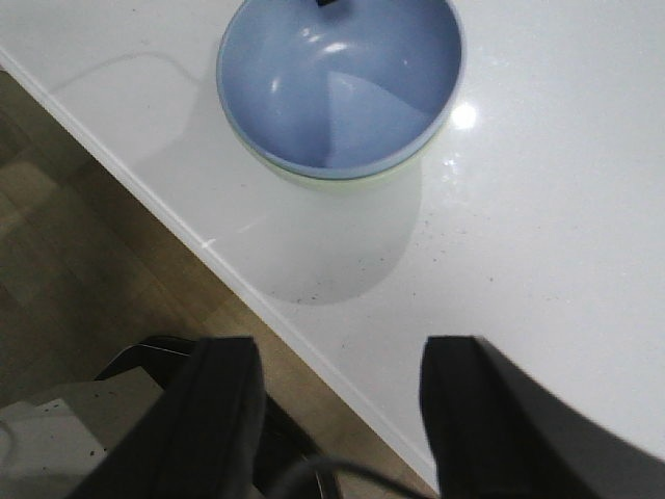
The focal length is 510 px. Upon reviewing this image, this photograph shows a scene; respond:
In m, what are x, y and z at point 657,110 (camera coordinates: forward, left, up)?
(0.340, -0.216, 0.083)

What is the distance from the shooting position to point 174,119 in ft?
1.178

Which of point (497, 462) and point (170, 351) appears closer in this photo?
point (497, 462)

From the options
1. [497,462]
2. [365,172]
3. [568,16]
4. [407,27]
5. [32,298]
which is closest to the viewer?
[497,462]

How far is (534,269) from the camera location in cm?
31.0

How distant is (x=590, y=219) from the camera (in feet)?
1.044

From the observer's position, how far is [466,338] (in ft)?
0.363

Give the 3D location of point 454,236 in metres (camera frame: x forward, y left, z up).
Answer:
(0.320, -0.078, 0.001)

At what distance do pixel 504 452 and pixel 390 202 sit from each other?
0.841 ft

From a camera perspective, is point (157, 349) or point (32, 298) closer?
point (157, 349)

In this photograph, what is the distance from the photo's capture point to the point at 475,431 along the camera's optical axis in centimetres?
8.4

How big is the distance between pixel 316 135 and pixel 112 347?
101.3 centimetres

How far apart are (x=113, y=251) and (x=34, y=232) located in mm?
205

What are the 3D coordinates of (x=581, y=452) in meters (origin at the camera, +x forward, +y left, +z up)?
(0.072, -0.035, -0.030)

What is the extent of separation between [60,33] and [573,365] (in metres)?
0.419

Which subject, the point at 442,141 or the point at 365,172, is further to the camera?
the point at 442,141

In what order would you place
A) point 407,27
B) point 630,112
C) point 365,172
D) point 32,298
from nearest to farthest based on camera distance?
point 365,172 → point 407,27 → point 630,112 → point 32,298

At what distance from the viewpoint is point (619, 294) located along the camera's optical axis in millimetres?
303

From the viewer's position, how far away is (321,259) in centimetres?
32.0

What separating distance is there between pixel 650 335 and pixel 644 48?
20.0 centimetres

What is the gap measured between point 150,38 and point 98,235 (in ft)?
3.209

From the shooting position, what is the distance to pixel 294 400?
1072 millimetres

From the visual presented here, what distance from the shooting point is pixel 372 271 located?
0.315 meters
